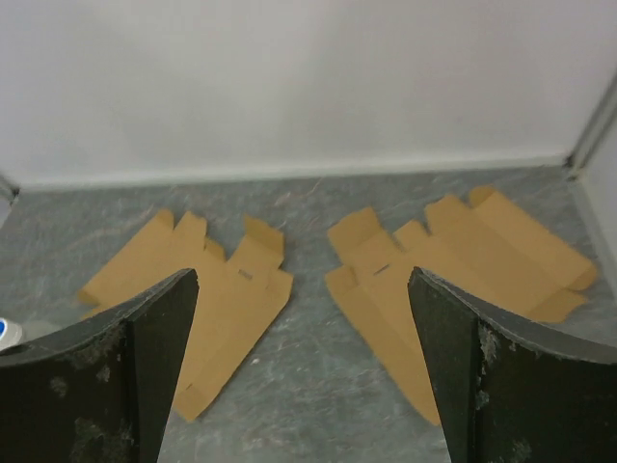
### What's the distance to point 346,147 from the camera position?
0.696 metres.

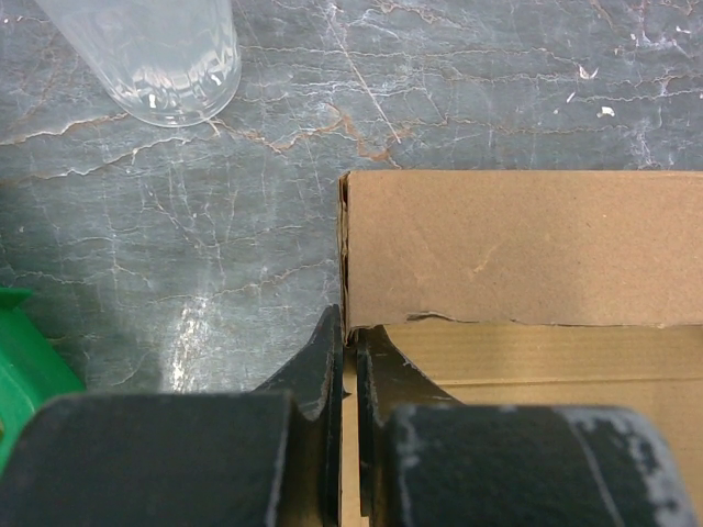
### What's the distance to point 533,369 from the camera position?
0.200 metres.

